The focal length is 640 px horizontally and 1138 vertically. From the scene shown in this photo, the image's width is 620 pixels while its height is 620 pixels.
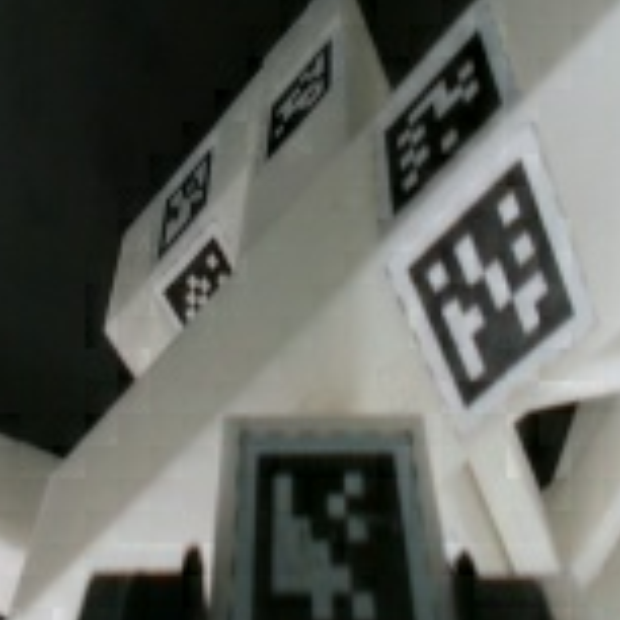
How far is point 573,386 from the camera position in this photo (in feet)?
0.42

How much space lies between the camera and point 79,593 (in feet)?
0.44

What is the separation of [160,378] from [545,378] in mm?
81

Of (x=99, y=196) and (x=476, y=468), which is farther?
(x=99, y=196)

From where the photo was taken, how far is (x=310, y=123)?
0.516ft

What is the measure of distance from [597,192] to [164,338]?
0.13m

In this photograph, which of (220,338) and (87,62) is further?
(87,62)

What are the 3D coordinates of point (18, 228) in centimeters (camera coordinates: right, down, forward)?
(-10.3, -1.6, 22.3)

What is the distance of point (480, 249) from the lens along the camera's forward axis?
0.11 metres

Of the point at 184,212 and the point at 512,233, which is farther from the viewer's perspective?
the point at 184,212

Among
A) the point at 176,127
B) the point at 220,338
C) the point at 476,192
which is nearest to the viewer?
the point at 476,192

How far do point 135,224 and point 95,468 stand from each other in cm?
8.0

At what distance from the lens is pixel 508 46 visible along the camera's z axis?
0.371 ft

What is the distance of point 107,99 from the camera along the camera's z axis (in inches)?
8.16

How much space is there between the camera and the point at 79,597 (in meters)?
0.14

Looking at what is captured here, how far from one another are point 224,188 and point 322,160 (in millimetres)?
49

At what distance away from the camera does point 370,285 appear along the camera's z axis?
0.370 ft

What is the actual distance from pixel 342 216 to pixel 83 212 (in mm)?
129

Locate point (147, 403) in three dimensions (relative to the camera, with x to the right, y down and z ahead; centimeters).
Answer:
(-3.6, 1.2, 14.2)

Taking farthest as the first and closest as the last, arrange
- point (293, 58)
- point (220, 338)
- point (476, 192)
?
1. point (293, 58)
2. point (220, 338)
3. point (476, 192)

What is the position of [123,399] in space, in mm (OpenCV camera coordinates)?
(-45, 12, 152)

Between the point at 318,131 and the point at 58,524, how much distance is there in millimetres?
79

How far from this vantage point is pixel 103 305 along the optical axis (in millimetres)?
232
